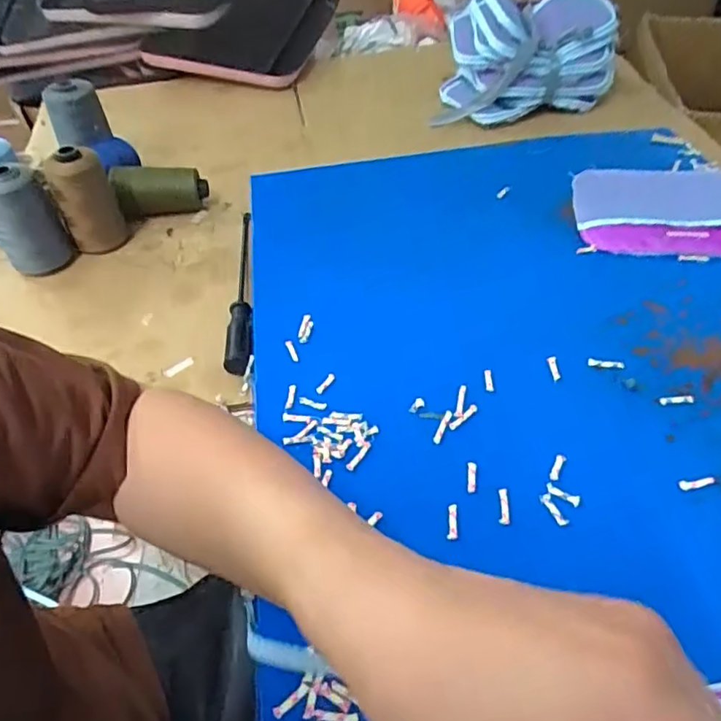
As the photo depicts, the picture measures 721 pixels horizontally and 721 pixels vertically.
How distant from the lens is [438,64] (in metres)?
1.03

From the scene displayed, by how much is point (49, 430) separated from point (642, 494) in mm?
380

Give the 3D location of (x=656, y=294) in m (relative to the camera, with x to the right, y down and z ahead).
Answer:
(0.280, -0.063, 0.555)

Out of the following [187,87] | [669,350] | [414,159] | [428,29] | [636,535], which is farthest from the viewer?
[428,29]

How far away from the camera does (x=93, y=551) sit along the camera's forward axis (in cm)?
122.9

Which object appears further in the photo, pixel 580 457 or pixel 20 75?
pixel 20 75

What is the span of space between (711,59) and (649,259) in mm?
750

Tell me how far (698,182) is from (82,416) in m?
0.68

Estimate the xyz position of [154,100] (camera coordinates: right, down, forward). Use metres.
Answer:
(-0.341, -0.430, 0.955)

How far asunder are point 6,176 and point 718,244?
72.7 centimetres

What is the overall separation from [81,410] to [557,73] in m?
0.76

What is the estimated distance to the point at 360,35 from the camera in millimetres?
1147

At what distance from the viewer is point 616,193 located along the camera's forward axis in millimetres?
666

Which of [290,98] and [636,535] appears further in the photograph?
[290,98]

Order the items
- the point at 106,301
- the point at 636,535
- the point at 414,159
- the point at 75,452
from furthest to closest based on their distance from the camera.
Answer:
the point at 414,159 > the point at 106,301 > the point at 636,535 > the point at 75,452

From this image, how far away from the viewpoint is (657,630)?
164mm

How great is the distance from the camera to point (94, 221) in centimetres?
65.4

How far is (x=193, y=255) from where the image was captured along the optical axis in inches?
27.07

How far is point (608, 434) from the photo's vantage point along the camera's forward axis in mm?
446

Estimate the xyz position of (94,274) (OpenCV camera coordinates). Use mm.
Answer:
(-307, -99, 665)

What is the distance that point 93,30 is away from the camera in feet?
3.17

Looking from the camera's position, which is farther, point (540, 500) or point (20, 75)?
point (20, 75)

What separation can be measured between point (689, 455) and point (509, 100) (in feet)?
1.89
